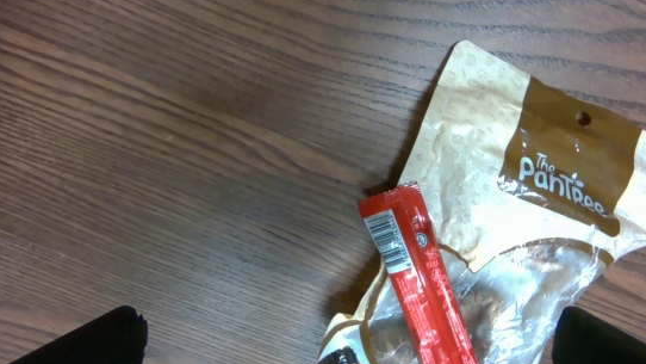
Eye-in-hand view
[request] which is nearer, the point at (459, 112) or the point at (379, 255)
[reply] the point at (459, 112)
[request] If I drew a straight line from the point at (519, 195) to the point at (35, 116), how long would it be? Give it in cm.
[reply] 25.7 centimetres
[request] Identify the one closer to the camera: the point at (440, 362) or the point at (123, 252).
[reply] the point at (440, 362)
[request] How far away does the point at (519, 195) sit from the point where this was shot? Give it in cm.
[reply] 18.7 centimetres
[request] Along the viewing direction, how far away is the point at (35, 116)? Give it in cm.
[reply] 21.5 centimetres
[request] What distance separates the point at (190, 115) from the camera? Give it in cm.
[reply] 21.1 centimetres
